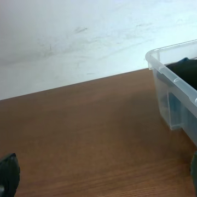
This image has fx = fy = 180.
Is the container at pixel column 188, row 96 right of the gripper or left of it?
right
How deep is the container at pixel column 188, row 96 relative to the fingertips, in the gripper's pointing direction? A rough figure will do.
about 11 centimeters
